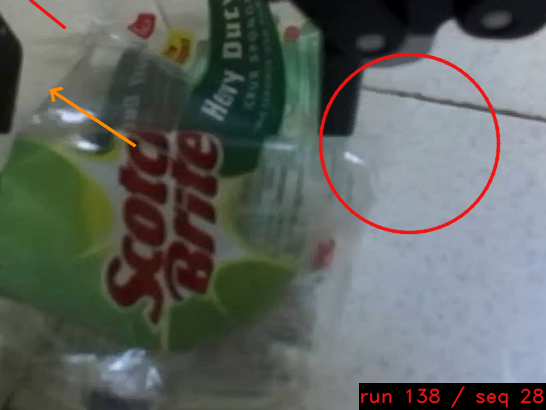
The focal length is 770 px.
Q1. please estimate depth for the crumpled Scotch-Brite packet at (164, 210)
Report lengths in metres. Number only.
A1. 0.147

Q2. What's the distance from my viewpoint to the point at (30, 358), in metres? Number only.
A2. 0.164

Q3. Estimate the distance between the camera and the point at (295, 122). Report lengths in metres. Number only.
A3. 0.156

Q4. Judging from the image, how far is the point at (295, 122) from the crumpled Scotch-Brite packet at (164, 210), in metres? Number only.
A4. 0.032

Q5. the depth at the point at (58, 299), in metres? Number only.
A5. 0.145

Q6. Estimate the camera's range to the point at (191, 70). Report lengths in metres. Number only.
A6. 0.164

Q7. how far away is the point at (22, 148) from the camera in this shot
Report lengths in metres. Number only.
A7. 0.150

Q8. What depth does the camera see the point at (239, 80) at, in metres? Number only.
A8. 0.157

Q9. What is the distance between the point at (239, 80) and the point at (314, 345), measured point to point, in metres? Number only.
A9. 0.056

